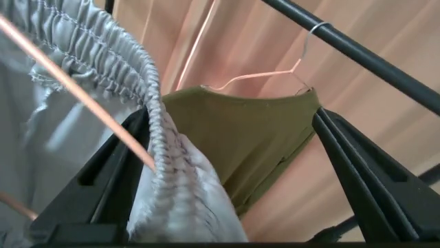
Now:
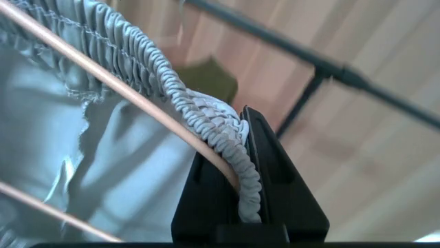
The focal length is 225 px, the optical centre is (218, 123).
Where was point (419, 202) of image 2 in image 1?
out of view
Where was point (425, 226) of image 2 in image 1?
out of view
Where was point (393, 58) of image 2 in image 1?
out of view
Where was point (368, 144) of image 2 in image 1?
out of view
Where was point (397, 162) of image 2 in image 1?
out of view
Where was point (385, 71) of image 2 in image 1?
out of view
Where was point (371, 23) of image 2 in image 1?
out of view
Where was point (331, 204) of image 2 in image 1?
out of view
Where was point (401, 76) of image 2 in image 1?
out of view
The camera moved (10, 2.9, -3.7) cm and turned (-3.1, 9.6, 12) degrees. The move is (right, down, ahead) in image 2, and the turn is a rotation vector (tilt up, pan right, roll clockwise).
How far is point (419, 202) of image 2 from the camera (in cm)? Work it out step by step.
In image 1: out of view, so can't triangulate
Depth by eye ≈ 77.9 cm
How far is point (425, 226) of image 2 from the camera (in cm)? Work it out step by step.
In image 1: out of view, so can't triangulate
Depth by eye ≈ 82.5 cm
